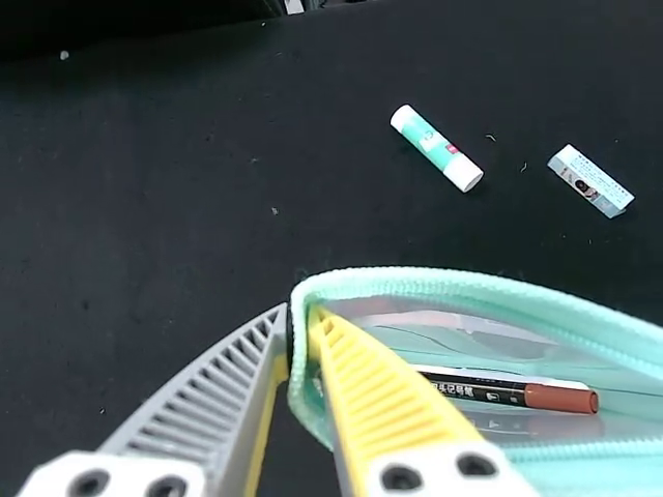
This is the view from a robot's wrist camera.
Compare the depth of the dark marker at (511,395) and pixel (95,422). Which is farther?
1) the dark marker at (511,395) 2) pixel (95,422)
Answer:
2) pixel (95,422)
What distance separates the glue stick at (435,148) from the camera?
1) 505mm 2) 174mm 3) 862mm 4) 296mm
Answer:
4) 296mm
Distance between the dark marker at (511,395) and the eraser at (591,181) please
1) 280mm 2) 150mm
Answer:
2) 150mm
What's the depth to pixel (523,282)?
1) 283mm 2) 427mm 3) 187mm
Answer:
1) 283mm
Please estimate how far pixel (52,75) lies from the glue stick at (435,148).
1) 80mm 2) 144mm 3) 260mm
Answer:
3) 260mm
Find the real distance, not the image one, between pixel (184,156) and pixel (390,60).
1) 241mm 2) 150mm
Answer:
2) 150mm
